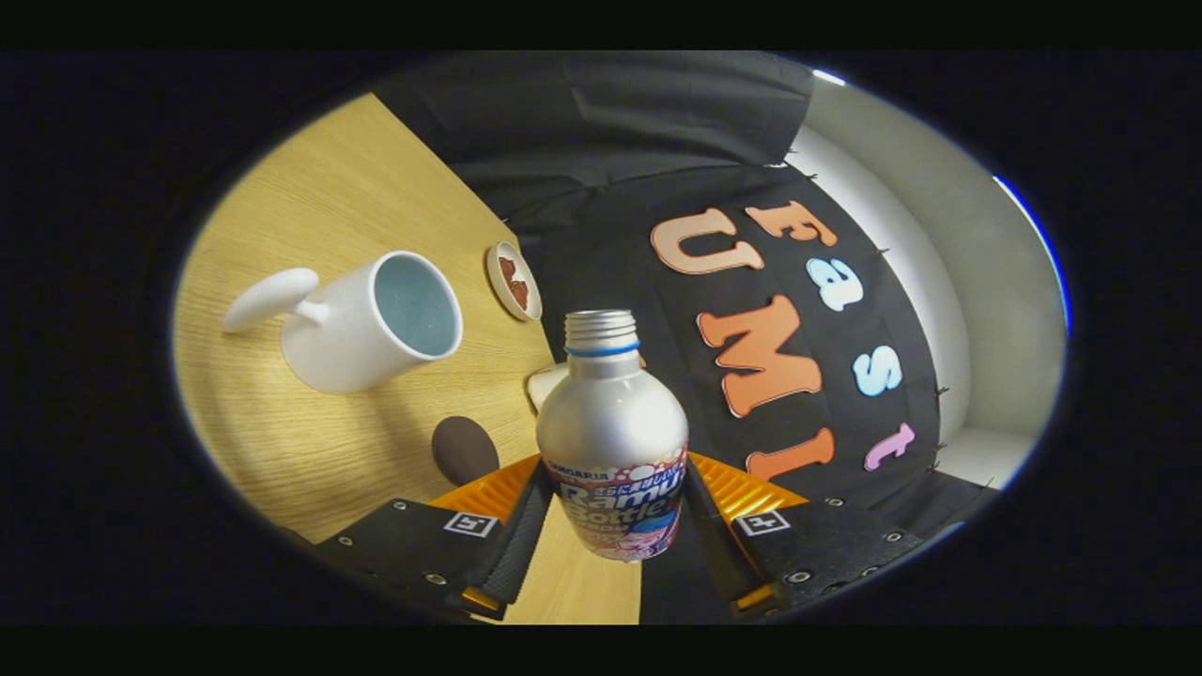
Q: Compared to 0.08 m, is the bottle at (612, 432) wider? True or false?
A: false
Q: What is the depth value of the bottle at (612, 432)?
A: Maybe 10.2 cm.
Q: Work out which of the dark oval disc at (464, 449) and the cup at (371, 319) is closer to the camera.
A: Going with the cup.
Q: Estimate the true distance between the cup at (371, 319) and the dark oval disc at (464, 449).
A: Approximately 20.5 cm.
